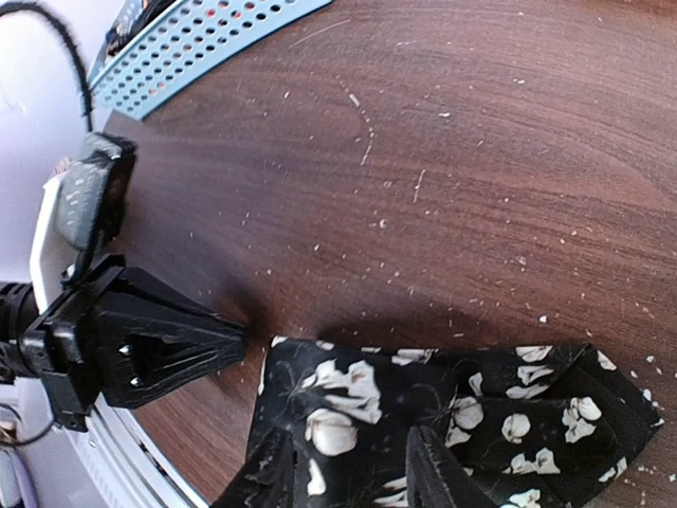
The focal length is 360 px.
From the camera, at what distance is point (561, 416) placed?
0.11 m

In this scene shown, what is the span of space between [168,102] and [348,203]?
0.895ft

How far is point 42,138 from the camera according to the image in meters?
0.39

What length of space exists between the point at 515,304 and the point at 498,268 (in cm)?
1.8

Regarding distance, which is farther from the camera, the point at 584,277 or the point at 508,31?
the point at 508,31

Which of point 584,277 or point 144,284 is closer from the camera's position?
point 584,277

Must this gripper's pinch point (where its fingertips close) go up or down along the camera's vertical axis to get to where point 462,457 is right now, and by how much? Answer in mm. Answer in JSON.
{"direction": "down", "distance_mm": 32}

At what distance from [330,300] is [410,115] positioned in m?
0.11

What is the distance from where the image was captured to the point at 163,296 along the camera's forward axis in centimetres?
17.6

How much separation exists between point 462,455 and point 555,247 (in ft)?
0.33

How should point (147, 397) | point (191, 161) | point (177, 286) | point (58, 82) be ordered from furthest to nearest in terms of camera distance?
point (58, 82) > point (191, 161) > point (177, 286) > point (147, 397)

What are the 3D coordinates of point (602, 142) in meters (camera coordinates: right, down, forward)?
(0.126, -0.053, 0.138)

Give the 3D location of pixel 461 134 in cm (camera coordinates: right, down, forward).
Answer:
(6.2, -6.1, 17.4)

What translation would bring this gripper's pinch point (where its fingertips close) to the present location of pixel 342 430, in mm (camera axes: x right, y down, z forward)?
(-2, 6, 20)

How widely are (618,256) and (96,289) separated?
254 millimetres

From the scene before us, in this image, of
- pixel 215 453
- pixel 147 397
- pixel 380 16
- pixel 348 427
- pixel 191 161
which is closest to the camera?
pixel 348 427

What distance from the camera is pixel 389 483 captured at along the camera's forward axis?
10.7 centimetres

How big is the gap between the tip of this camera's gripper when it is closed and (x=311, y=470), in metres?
0.03

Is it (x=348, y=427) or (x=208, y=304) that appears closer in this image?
(x=348, y=427)

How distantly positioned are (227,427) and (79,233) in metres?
0.14

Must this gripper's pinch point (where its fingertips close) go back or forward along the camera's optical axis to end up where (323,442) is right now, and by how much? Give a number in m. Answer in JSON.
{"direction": "forward", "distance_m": 0.017}

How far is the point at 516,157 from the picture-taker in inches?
6.24

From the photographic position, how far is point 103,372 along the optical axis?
0.15 metres

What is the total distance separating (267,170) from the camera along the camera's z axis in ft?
0.77

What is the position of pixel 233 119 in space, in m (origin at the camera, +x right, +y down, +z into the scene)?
(-0.089, -0.107, 0.267)

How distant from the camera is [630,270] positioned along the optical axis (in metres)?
0.12

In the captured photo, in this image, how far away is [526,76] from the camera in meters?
0.16
